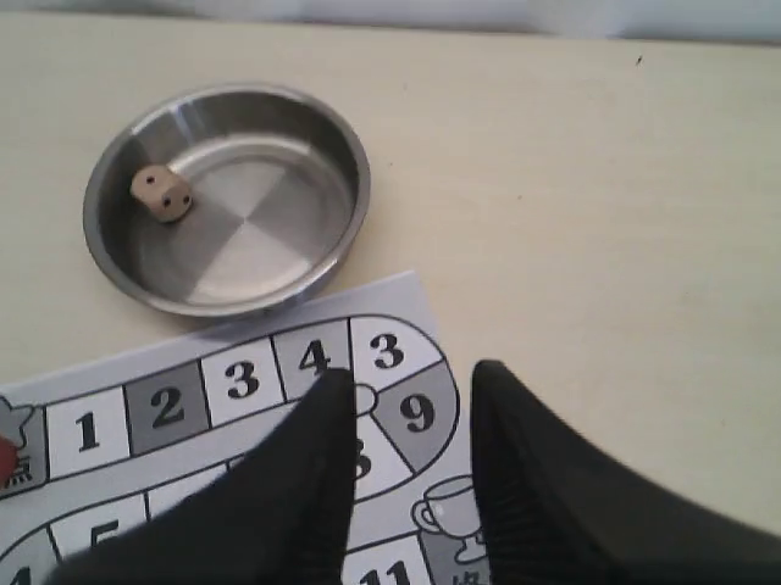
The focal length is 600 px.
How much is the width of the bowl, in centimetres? 17.9 centimeters
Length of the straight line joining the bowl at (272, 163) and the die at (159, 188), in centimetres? 8.3 centimeters
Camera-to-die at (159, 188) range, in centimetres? 40.0 centimeters
